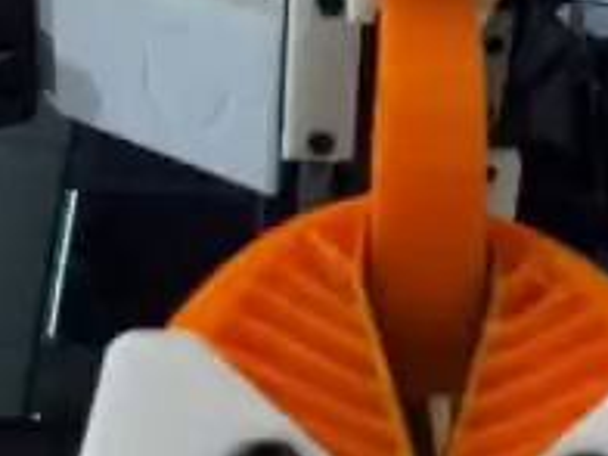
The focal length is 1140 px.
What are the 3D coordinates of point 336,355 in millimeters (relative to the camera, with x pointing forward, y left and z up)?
(142, -4, -16)

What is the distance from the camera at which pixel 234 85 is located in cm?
32.9

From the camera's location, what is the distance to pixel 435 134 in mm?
159

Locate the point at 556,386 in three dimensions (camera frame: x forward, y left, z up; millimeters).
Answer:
(134, -30, -19)

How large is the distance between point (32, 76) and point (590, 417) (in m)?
0.28

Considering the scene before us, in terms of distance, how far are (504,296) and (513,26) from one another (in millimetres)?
169

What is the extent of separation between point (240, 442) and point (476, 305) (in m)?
0.05

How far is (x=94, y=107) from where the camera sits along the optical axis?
1.181 feet

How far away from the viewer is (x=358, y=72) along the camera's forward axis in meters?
0.29

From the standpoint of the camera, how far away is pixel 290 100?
299 millimetres

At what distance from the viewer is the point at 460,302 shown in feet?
0.51

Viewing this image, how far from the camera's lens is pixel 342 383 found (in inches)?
5.40

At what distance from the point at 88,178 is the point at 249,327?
10.489 feet

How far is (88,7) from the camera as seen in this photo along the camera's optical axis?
1.141 ft

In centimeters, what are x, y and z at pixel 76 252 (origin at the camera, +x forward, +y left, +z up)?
(319.6, 62.1, -6.5)

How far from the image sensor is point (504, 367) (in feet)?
0.45
